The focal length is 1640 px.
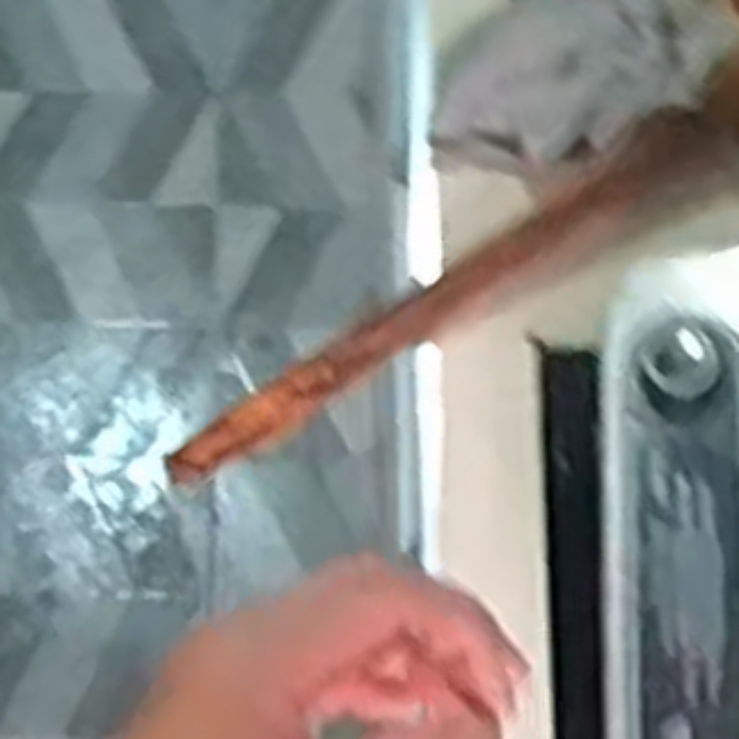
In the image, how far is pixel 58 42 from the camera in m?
1.902

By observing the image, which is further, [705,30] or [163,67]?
[163,67]

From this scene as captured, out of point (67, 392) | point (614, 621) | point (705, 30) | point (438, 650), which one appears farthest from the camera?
point (67, 392)

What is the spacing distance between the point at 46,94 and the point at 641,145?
1046 mm

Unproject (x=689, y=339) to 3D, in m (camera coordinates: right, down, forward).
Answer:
(0.157, -0.016, 0.831)

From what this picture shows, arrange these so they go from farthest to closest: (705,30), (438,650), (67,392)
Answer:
(67,392) → (705,30) → (438,650)

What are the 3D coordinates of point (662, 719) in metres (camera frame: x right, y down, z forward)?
(0.134, 0.160, 0.791)

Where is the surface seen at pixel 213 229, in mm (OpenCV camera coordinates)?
(-173, -155, 1823)

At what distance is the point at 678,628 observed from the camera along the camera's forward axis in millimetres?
802

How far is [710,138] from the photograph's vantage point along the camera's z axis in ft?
3.276

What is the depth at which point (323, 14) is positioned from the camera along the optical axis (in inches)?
76.16

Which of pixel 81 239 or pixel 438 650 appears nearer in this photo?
pixel 438 650

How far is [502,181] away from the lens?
3.393 feet

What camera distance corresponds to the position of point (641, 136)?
38.56 inches

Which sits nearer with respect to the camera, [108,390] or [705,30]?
[705,30]

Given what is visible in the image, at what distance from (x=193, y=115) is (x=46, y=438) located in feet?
1.299

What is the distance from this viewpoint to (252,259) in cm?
182.9

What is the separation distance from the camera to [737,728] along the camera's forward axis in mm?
784

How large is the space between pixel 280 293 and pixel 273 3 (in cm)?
37.2

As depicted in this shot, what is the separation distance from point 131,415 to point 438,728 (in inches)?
56.03

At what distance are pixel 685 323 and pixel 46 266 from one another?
3.650 ft

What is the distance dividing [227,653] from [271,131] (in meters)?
1.496

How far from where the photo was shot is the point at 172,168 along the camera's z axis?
1.817m
